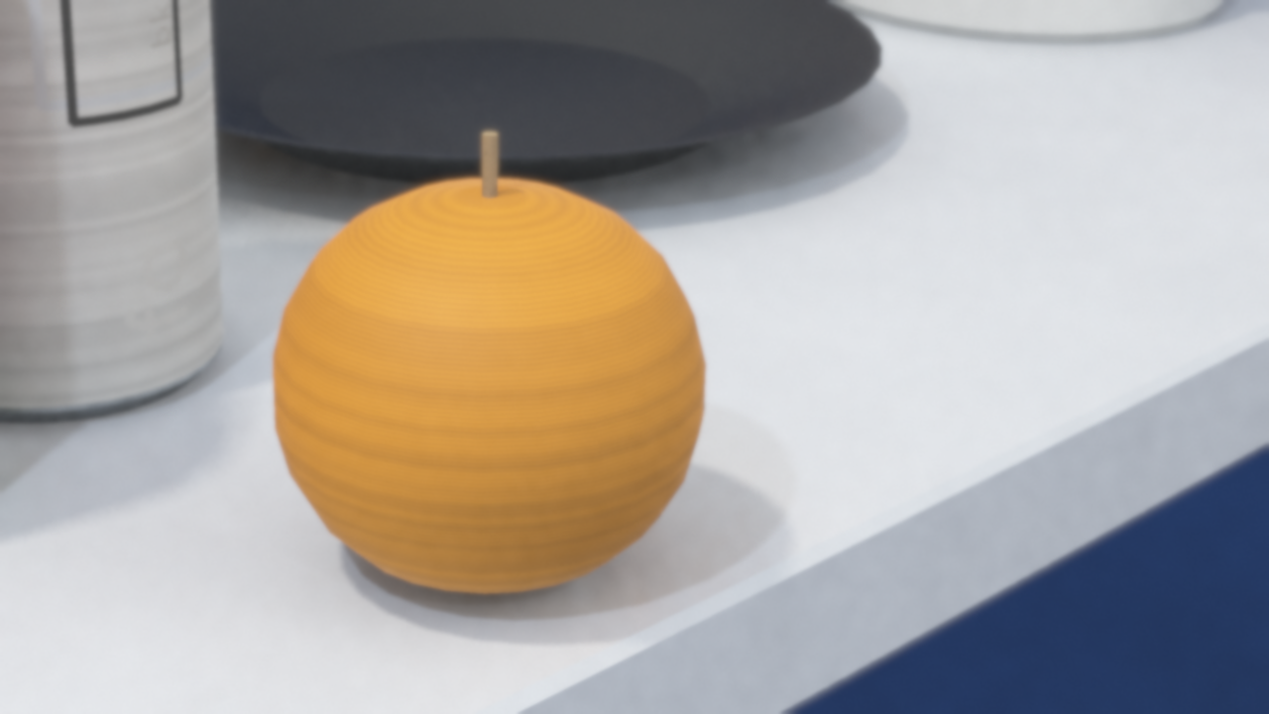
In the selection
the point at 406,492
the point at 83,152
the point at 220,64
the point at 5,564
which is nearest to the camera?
the point at 406,492

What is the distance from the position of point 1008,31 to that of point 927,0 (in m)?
0.026

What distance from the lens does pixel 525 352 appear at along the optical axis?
14.74 inches

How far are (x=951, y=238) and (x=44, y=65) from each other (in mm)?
223

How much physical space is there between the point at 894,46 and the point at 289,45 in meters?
0.174

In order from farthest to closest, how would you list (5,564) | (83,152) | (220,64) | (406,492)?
(220,64), (83,152), (5,564), (406,492)

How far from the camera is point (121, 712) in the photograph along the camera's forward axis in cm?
37.3

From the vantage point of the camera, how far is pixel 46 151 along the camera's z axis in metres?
0.445

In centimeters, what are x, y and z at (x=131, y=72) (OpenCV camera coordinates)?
(-9.0, -5.1, 44.8)

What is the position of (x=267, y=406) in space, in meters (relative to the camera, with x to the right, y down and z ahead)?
(-0.070, 0.009, 0.478)

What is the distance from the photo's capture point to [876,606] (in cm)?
44.5

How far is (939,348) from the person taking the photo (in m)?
0.513

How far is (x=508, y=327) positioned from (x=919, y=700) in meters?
0.767

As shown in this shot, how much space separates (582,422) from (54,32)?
12.9 cm

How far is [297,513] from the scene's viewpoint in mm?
436

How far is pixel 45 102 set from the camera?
0.442m

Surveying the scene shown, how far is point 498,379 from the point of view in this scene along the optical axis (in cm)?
37.3

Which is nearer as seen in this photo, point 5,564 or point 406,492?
point 406,492

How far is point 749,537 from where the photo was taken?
1.415ft

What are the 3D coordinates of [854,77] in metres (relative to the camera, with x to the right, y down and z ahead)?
(0.055, -0.069, 0.625)

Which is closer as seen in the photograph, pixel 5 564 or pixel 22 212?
pixel 5 564

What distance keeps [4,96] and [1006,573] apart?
203 millimetres
